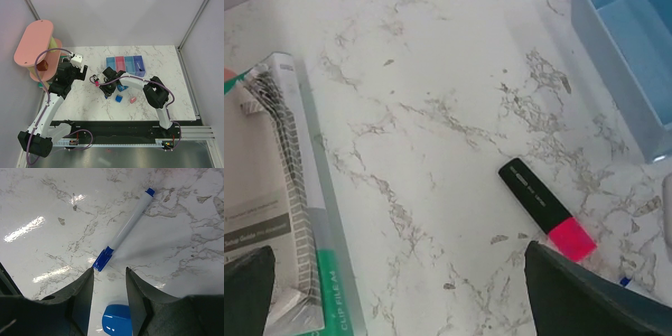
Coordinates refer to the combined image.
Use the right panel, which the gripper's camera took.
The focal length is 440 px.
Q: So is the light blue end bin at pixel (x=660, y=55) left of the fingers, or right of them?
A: right
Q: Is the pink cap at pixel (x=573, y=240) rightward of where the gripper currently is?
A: yes
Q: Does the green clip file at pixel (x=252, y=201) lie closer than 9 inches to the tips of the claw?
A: no
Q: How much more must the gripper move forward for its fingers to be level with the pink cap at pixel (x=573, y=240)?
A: approx. 12.6 centimeters
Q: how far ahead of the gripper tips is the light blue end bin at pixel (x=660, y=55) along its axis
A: approx. 27.5 centimeters
